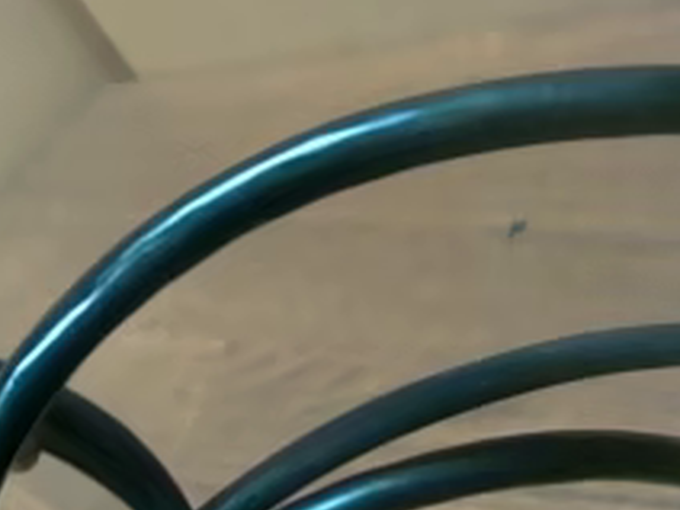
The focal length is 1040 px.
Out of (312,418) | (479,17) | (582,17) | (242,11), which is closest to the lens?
(312,418)

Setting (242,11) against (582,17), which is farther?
(242,11)

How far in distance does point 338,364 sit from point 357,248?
0.083 meters

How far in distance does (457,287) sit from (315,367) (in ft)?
0.237

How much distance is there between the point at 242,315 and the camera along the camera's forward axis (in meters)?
0.547

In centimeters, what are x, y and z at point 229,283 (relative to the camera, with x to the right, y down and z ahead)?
(-6.3, 1.6, 57.9)

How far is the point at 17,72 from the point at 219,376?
0.537m

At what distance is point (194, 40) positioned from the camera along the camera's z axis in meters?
0.854

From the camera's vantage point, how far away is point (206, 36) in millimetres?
837

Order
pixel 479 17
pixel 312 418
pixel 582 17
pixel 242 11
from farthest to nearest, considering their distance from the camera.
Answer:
pixel 242 11 → pixel 479 17 → pixel 582 17 → pixel 312 418

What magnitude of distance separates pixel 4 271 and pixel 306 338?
0.368 m

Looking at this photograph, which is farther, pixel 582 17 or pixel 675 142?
pixel 582 17

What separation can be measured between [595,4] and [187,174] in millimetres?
284

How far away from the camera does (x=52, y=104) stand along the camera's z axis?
0.964 m

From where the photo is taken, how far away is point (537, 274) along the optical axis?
450 mm

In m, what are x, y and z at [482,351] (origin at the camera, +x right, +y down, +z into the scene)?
(0.055, 0.039, 0.431)

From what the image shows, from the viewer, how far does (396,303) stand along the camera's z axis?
19.17 inches

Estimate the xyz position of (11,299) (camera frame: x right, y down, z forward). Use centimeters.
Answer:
(-23.9, 3.2, 73.0)

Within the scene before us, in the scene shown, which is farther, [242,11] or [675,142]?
[242,11]

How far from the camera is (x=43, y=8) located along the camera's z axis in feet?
3.120

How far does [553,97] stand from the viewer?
8.8cm

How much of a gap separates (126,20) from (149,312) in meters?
0.382

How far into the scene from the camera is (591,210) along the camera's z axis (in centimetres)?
46.4
